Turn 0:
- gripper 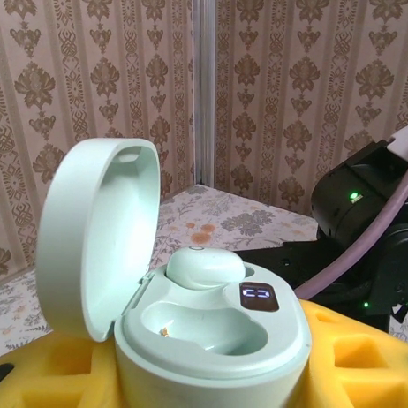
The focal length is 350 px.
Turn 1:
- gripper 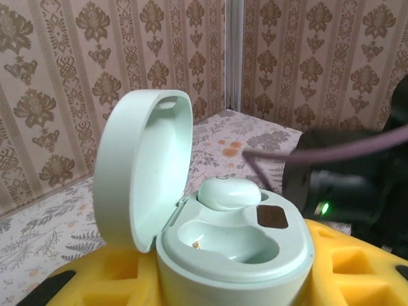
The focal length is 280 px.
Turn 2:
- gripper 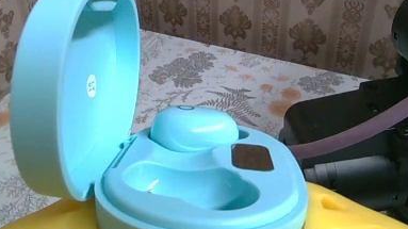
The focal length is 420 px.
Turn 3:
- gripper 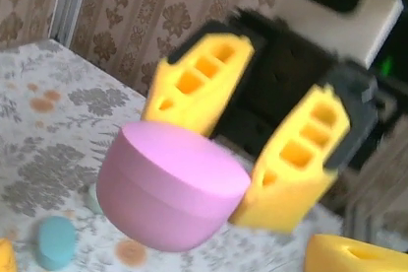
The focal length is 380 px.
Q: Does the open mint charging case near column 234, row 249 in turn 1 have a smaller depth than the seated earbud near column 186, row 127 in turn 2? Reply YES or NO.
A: YES
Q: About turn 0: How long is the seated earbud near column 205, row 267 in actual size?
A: 21mm
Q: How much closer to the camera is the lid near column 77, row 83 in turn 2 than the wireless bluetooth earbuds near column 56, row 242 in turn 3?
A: 330mm
